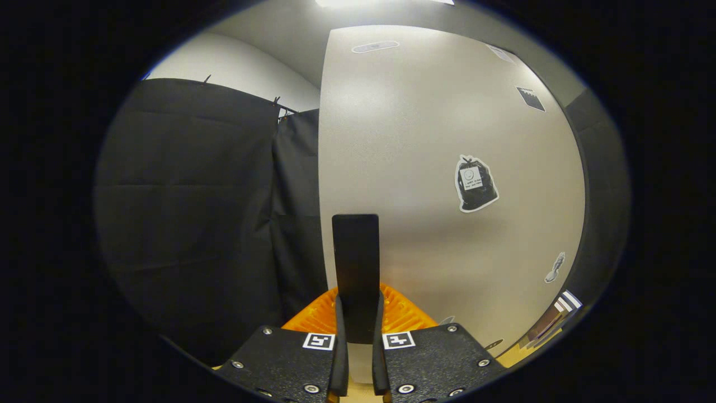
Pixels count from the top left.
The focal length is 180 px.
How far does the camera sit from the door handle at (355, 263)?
120 mm

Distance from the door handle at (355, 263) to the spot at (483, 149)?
157 mm

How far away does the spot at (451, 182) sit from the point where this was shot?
139 mm

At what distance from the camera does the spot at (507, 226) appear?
125 mm

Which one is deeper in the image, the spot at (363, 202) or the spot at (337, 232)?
The spot at (363, 202)

